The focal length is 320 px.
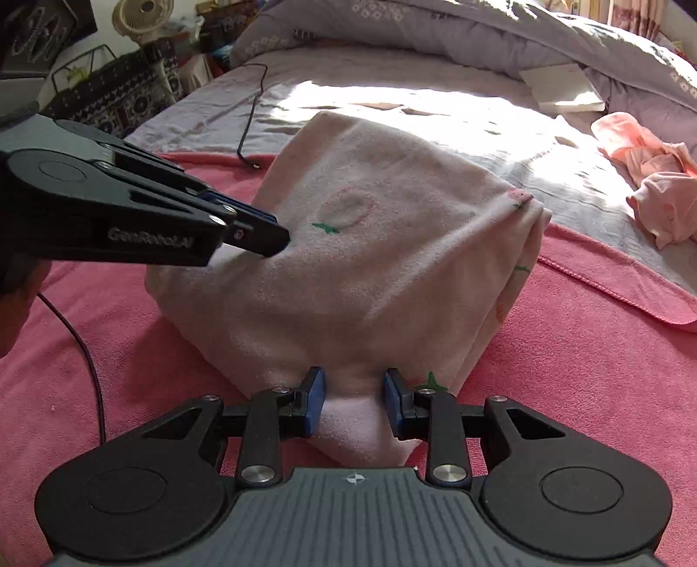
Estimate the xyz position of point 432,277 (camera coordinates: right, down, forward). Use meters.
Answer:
(0.035, -0.010, 0.146)

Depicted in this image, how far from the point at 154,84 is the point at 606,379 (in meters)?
1.741

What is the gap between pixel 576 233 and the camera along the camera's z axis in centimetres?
24.1

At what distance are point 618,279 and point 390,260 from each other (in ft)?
0.740

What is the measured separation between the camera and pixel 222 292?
15.5cm

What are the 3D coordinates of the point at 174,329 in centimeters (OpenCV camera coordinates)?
(-12.6, 2.0, 20.2)

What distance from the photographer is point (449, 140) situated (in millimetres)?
349

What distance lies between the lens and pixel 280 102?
444 mm

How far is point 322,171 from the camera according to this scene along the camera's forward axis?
0.183 m

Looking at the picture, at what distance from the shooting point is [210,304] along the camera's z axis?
15.5 centimetres

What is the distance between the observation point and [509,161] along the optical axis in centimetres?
32.1

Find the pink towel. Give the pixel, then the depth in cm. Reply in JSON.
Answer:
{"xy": [588, 349], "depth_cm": 18.3}

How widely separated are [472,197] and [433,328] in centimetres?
7.5

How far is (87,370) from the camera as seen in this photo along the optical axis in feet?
0.592

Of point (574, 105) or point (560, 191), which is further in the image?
point (574, 105)

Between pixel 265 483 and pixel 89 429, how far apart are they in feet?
0.651

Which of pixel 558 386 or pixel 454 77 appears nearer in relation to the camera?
pixel 558 386

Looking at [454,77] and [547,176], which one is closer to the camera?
[547,176]
